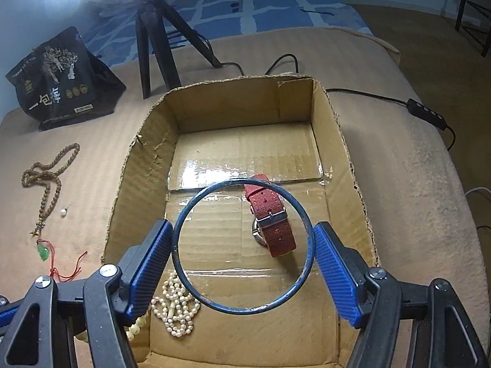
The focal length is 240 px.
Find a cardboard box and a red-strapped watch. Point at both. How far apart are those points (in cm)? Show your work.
Cardboard box: at (210, 132), depth ≈ 27.6 cm
Red-strapped watch: at (272, 229), depth ≈ 14.9 cm
Offset in the image plane ≈ 9.2 cm
Depth offset = 27.6 - 14.9 = 12.7 cm
Distance = √(offset in the image plane² + depth offset²) = √(9.2² + 12.7²) = 15.7 cm
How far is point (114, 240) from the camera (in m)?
0.16
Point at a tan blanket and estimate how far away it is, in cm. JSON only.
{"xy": [423, 229], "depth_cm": 17.1}
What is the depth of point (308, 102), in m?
0.24
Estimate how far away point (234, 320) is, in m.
0.16
